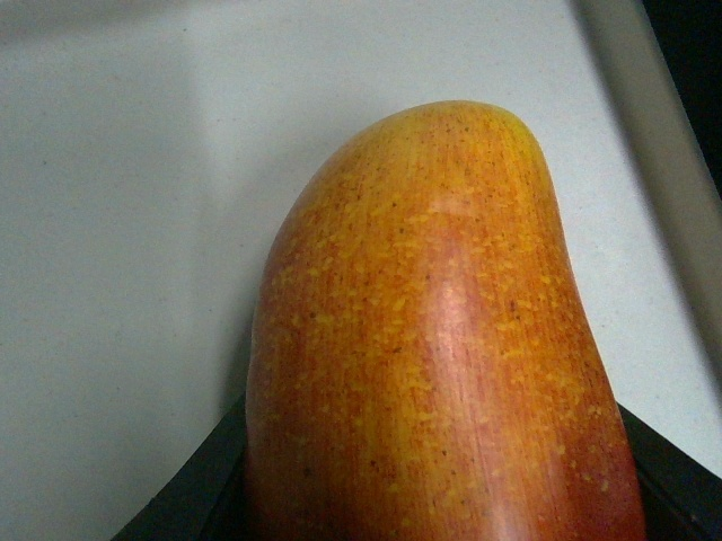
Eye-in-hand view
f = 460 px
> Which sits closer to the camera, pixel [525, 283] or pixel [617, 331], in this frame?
pixel [525, 283]
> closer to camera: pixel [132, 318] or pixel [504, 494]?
pixel [504, 494]
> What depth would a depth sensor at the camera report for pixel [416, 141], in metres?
0.068
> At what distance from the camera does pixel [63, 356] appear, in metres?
0.107
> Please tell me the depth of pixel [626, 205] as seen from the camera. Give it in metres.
0.117
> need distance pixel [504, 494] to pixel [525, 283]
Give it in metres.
0.027
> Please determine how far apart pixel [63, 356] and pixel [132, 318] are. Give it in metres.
0.018
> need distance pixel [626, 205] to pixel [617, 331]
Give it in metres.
0.033
